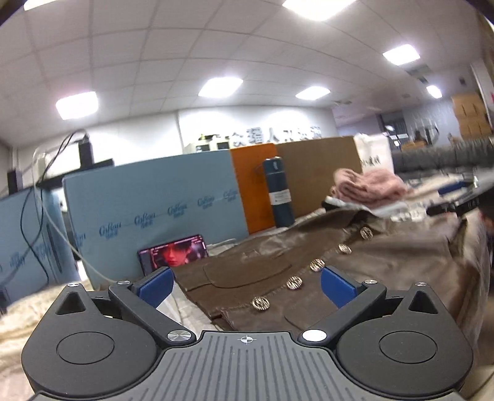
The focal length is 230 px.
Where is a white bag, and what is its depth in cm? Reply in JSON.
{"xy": [373, 148], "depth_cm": 95.7}
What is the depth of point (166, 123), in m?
3.917
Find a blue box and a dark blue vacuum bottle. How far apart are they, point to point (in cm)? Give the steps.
Blue box: at (126, 209), depth: about 45.6 cm
Dark blue vacuum bottle: at (280, 196), depth: about 69.9 cm
Gap in the image plane: about 36.8 cm
Depth gap = 69.9 - 45.6 = 24.3 cm
Distance = sqrt(gap in the image plane^2 + depth gap^2) = sqrt(36.8^2 + 24.3^2) = 44.1 cm
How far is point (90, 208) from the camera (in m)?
0.400
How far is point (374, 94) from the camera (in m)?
4.744
